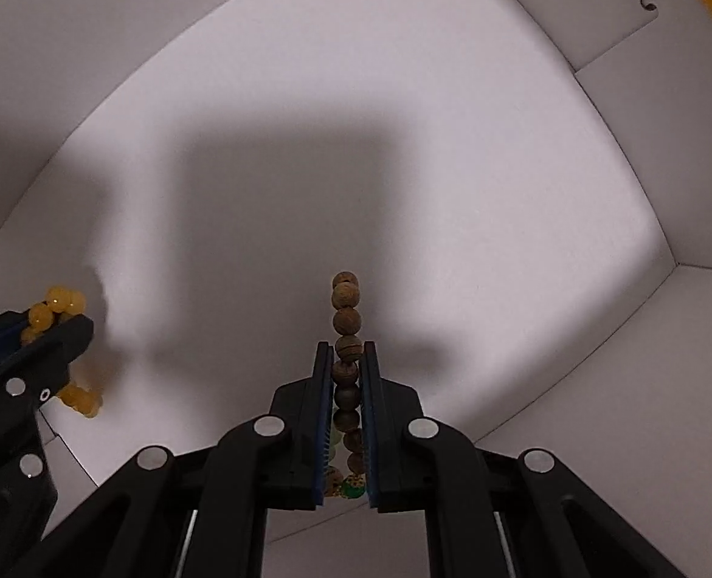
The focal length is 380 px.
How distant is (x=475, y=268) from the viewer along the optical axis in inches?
5.42

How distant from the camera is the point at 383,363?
14.2cm

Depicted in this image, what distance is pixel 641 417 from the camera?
9.6 centimetres

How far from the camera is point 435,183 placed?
0.133m

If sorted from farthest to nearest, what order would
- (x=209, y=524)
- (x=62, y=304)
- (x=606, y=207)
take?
(x=606, y=207)
(x=62, y=304)
(x=209, y=524)

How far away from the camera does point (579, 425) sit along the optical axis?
11.6cm

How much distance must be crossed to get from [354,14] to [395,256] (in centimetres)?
10.2

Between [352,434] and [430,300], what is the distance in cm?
5.7

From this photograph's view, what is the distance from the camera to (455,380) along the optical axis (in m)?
0.144

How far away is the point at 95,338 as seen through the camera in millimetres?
142

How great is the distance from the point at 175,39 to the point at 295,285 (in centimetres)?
12.3

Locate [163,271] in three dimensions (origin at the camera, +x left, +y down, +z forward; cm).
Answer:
(7.8, -0.6, 13.8)

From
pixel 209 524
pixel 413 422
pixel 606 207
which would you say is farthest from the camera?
pixel 606 207

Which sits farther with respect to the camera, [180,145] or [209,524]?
[180,145]

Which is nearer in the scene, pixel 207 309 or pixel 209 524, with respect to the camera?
pixel 209 524

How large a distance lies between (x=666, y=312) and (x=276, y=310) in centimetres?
16.7

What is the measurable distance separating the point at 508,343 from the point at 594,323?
0.044 m

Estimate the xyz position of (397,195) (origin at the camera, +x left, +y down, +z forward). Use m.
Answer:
(-0.015, -0.034, 0.134)

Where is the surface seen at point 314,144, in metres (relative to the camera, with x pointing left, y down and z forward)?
(0.015, -0.054, 0.131)

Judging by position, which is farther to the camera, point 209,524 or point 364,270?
point 364,270

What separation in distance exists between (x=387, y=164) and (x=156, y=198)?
3.67 inches

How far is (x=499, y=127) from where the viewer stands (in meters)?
0.130

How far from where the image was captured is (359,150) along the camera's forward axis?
132 mm
